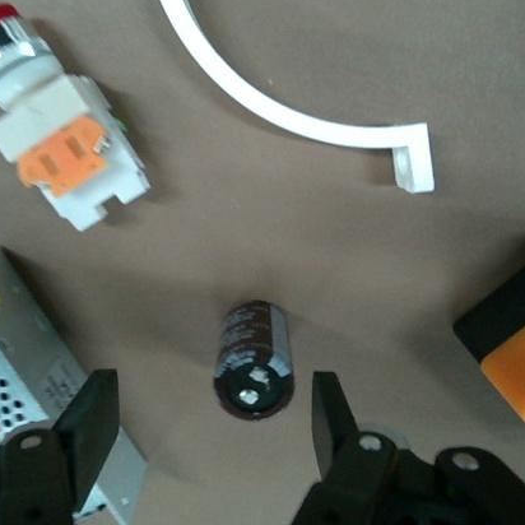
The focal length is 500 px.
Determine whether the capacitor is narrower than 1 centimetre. no
